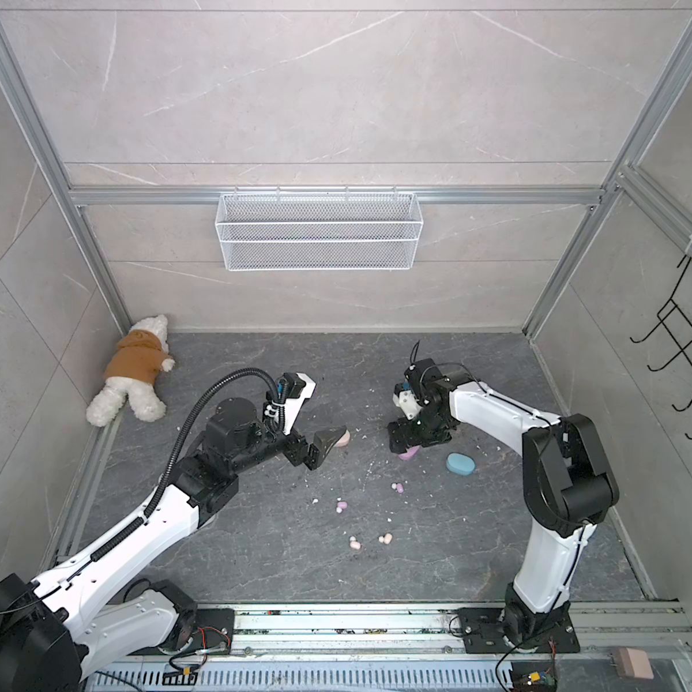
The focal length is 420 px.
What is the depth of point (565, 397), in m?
1.137
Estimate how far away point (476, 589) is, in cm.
80.2
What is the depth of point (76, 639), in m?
0.426
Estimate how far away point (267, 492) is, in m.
0.923
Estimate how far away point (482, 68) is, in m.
0.770
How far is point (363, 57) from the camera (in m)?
0.745
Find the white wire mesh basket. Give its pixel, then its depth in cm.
(394, 219), 94.1 cm
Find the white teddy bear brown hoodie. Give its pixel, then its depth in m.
(138, 358), 1.070 m
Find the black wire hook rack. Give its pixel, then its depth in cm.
(671, 315), 78.5 cm
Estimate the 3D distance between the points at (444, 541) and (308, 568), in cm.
28.3
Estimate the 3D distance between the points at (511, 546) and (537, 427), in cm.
43.5
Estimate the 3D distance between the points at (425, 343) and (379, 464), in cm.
42.2
